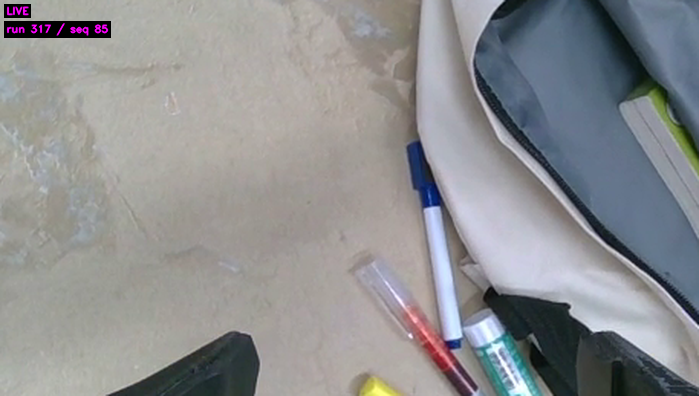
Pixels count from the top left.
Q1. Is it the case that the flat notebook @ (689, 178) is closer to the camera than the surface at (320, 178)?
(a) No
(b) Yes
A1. (a) No

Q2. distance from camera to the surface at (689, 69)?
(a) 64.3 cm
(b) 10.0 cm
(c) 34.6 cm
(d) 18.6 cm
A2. (c) 34.6 cm

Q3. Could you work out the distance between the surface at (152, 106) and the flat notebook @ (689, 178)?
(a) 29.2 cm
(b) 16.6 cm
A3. (a) 29.2 cm

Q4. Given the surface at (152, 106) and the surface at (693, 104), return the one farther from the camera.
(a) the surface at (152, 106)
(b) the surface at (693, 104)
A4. (b) the surface at (693, 104)

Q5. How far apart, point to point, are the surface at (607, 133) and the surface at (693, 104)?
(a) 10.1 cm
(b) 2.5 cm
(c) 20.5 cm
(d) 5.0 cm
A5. (d) 5.0 cm

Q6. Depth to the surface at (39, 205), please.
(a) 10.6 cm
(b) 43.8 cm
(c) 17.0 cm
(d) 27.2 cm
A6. (d) 27.2 cm

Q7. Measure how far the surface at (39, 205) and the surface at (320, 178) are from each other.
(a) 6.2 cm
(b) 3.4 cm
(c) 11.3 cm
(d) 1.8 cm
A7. (c) 11.3 cm

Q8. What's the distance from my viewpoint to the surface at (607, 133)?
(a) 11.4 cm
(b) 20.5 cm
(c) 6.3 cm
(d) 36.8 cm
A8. (d) 36.8 cm

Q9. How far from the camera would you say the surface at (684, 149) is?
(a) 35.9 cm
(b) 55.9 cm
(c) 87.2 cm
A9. (a) 35.9 cm

